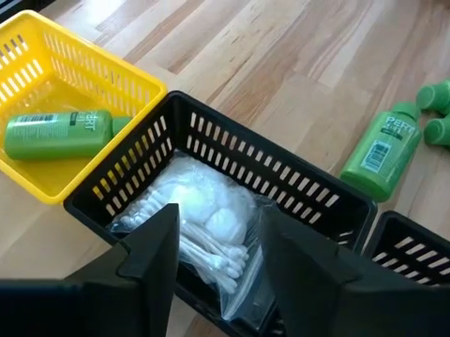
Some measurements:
Before approaching the yellow tray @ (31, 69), how far must I move horizontally and vertically to be lined up? In metres, please. No need to be exact. Just the number. Positive means right and down.
-0.16, -0.05
What is the Euclidean distance from the gripper fingertips to the bottle @ (382, 153)? In metres, please. No need to be exact. Just the number.
0.18
Robot self-check: advance 0.3 m in gripper direction; still short of the yellow tray?
No
